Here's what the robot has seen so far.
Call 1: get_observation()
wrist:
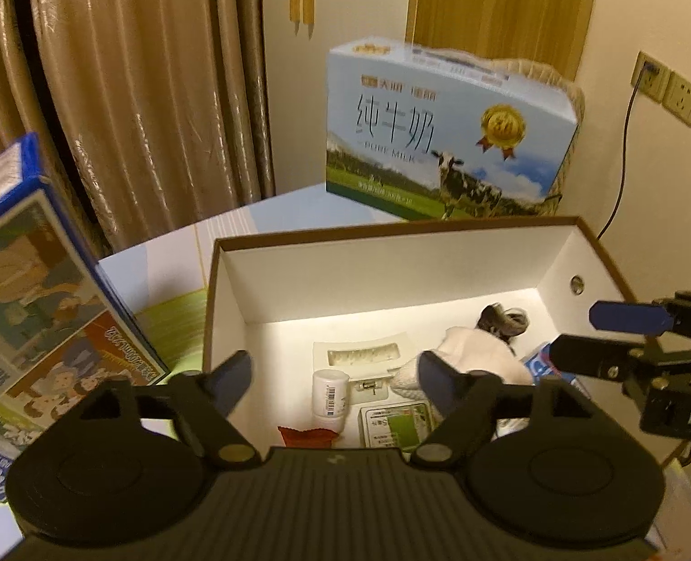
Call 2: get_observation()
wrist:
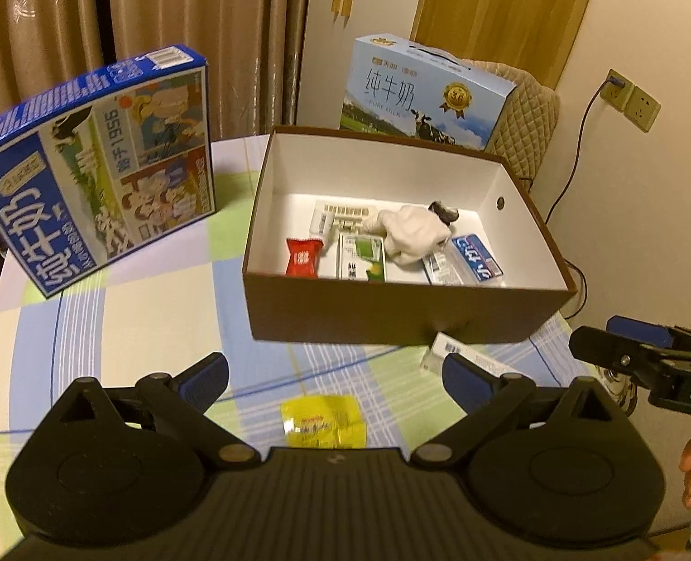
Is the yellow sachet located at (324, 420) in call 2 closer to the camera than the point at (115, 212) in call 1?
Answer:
Yes
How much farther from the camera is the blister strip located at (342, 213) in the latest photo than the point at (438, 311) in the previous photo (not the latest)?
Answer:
9.3 cm
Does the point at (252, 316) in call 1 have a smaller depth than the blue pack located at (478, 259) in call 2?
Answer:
Yes
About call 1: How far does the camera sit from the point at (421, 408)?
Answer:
Approx. 24.8 cm
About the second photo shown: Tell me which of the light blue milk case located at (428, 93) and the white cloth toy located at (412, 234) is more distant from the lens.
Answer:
The light blue milk case
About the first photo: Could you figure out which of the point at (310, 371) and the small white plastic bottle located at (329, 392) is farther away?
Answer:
The point at (310, 371)
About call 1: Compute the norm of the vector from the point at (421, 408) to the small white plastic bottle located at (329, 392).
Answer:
Approx. 7.4 cm
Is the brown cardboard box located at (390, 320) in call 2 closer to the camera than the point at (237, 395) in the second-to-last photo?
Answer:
No
